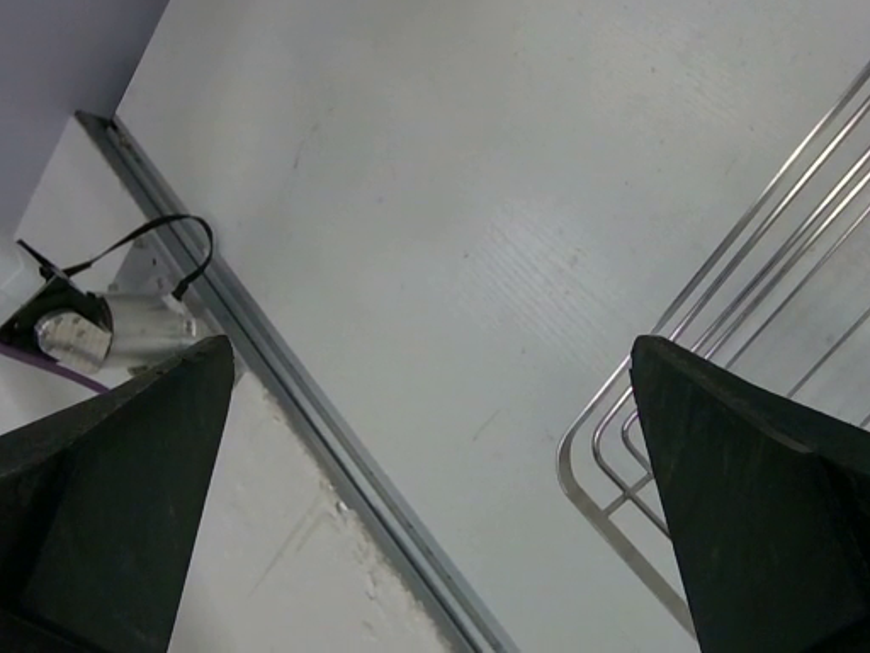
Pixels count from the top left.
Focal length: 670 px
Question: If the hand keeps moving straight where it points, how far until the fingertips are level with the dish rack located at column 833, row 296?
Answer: 12.2 cm ahead.

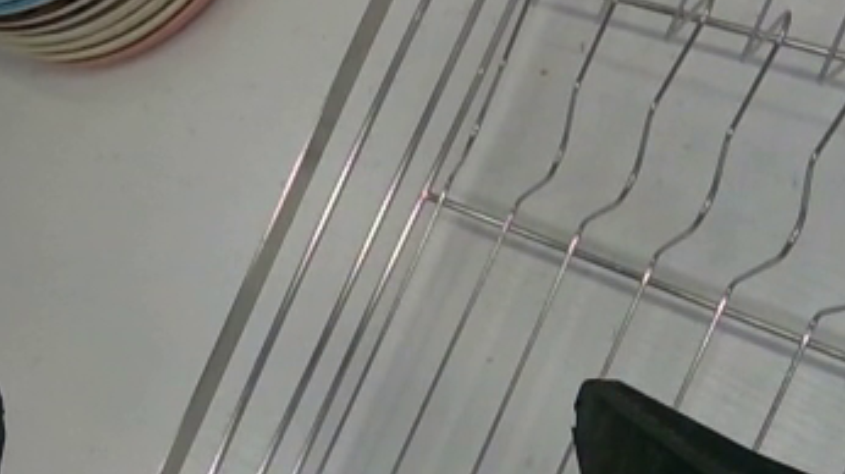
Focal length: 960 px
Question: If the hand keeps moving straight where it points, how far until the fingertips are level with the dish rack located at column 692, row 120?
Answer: 22.9 cm ahead.

